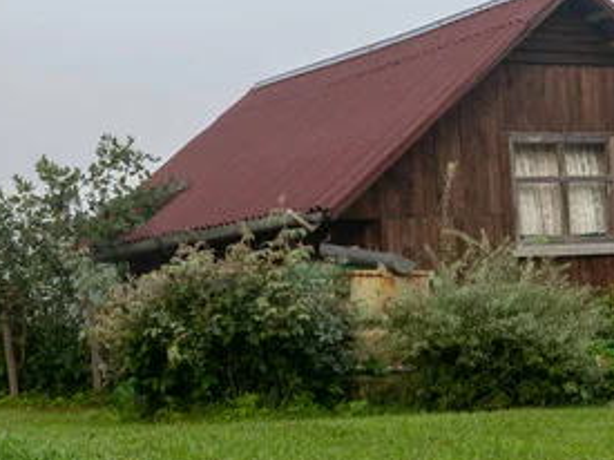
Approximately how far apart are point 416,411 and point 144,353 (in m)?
2.50

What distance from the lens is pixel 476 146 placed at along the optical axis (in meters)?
16.3

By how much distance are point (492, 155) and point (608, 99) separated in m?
2.08

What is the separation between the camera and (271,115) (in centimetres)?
2164

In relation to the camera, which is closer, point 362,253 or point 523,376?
point 523,376

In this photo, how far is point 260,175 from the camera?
697 inches

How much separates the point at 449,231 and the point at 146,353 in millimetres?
3749

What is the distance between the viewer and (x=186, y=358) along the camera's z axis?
11825 mm

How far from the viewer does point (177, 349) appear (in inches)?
463

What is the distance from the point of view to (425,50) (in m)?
19.0

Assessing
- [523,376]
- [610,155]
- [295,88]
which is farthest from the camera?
[295,88]

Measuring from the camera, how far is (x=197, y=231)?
1671cm

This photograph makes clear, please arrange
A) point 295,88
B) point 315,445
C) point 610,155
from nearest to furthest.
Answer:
point 315,445 < point 610,155 < point 295,88

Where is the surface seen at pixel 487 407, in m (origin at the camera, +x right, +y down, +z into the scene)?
(1.60, 1.57, 11.73)

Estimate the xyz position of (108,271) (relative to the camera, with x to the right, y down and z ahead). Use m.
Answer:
(-2.35, 0.49, 15.92)

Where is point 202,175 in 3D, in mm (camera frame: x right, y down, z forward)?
(-1590, -829, 20345)

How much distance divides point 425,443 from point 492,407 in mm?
3240

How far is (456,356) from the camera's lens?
12.0m

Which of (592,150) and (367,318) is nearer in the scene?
(367,318)

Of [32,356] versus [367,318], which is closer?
[367,318]

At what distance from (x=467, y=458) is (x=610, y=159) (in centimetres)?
1024

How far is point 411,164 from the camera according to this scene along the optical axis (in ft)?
51.5

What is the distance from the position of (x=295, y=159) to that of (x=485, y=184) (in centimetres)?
260
